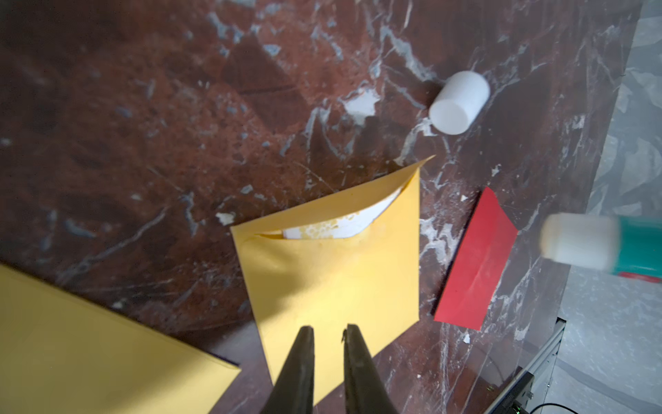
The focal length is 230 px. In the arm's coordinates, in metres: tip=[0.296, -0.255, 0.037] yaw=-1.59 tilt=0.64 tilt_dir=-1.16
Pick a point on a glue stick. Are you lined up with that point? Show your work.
Glue stick: at (601, 247)
Where the gripper would land if lowered straight down: (303, 307)
Gap right in the picture ≈ 0.091 m
Gap up in the picture ≈ 0.035 m
Picture right, in the arm's axes = (cos(yaw), sin(yaw)) = (cos(-1.59), sin(-1.59)) = (-0.019, -1.000)
Picture up, in the arm's axes = (-sin(yaw), cos(yaw)) = (1.000, -0.019)
Move = gap right × picture right + gap up × picture up = 0.091 × (-0.019, -1.000) + 0.035 × (1.000, -0.019) = (0.033, -0.092) m
New position = tip + move = (0.296, -0.255) + (0.033, -0.092) = (0.329, -0.347) m
Length of the move = √(0.033² + (-0.092)²) = 0.098 m
Lined up (within 0.02 m)? 0.098 ≥ 0.02, so no
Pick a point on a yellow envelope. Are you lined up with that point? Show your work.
Yellow envelope: at (333, 273)
Where the gripper would land if lowered straight down: (303, 307)
Gap right in the picture ≈ 0.017 m
Gap up in the picture ≈ 0.013 m
Picture right, in the arm's axes = (cos(yaw), sin(yaw)) = (cos(-1.59), sin(-1.59)) = (-0.019, -1.000)
Picture up, in the arm's axes = (-sin(yaw), cos(yaw)) = (1.000, -0.019)
Move = gap right × picture right + gap up × picture up = 0.017 × (-0.019, -1.000) + 0.013 × (1.000, -0.019) = (0.013, -0.017) m
New position = tip + move = (0.296, -0.255) + (0.013, -0.017) = (0.309, -0.272) m
Length of the move = √(0.013² + (-0.017)²) = 0.021 m
Lined up (within 0.02 m)? 0.021 ≥ 0.02, so no
